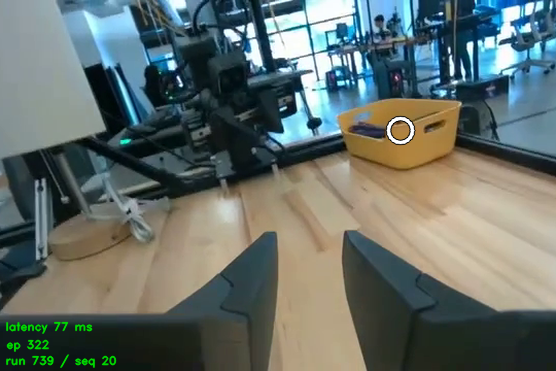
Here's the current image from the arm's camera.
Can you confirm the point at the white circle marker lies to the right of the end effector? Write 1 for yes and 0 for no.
1

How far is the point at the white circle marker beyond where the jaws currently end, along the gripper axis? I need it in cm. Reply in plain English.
Estimated 41.0 centimetres.

